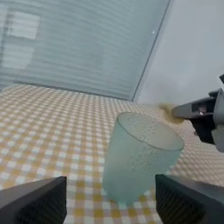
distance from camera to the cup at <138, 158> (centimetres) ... 10.6
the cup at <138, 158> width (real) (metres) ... 0.061
